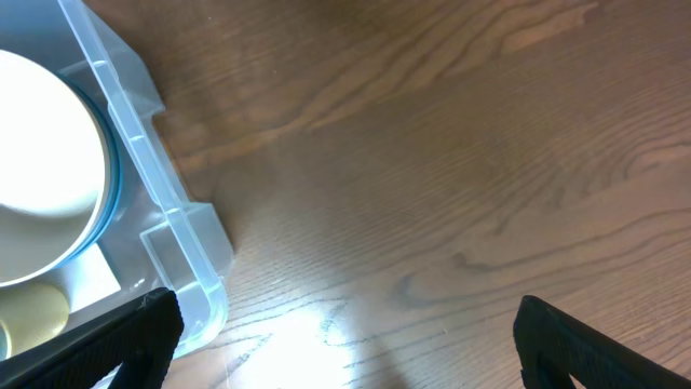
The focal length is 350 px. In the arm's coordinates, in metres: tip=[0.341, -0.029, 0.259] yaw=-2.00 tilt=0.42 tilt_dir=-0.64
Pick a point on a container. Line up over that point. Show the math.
Container: pixel (164, 244)
Where the gripper would land: (319, 223)
Error right in the image ≈ -0.152 m
Error up in the image ≈ -0.020 m
Image right, in the arm's axes = (cos(yaw), sin(yaw)) = (cos(-2.00), sin(-2.00)) = (-0.416, -0.909)
Image up, in the arm's axes = (-sin(yaw), cos(yaw)) = (0.909, -0.416)
Move = error right × image right + error up × image up = -0.152 × (-0.416, -0.909) + (-0.020) × (0.909, -0.416) = (0.045, 0.146) m
Goal = tip + move = (0.341, -0.029) + (0.045, 0.146) = (0.386, 0.117) m
Distance to move = √(0.045² + 0.146²) = 0.153 m
Already lined up (within 0.02 m)? 0.153 ≥ 0.02, so no
